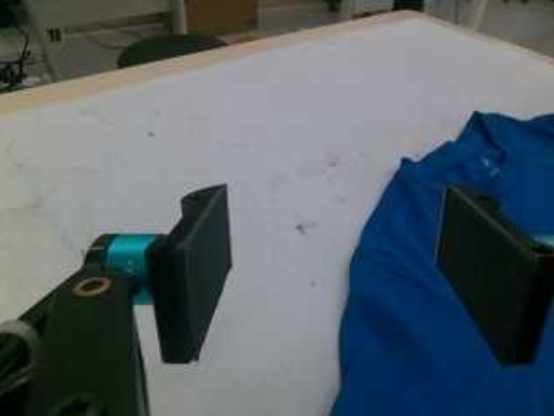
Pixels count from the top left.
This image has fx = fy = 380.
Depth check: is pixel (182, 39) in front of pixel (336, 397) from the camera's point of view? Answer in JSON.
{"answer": false}
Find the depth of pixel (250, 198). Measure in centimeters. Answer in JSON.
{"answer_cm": 26.3}
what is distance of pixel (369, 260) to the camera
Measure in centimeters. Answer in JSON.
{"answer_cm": 21.6}
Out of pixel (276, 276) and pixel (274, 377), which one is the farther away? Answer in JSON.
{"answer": "pixel (276, 276)"}
